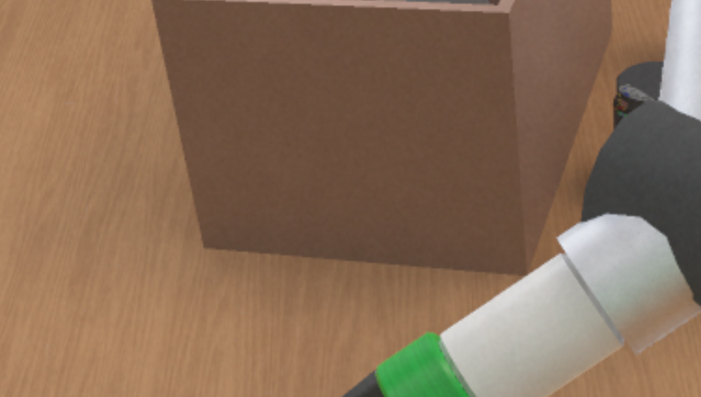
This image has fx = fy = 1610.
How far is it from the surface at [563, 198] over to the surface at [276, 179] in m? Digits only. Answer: 0.23
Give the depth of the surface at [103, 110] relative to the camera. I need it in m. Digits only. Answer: 1.47
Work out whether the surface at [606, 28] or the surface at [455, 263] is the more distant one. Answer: surface at [606, 28]
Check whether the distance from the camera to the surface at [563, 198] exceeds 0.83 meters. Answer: Yep.
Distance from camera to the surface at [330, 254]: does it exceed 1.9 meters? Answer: Nope.
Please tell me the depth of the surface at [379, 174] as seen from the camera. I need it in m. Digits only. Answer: 1.18
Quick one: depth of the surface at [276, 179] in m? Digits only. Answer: 1.21
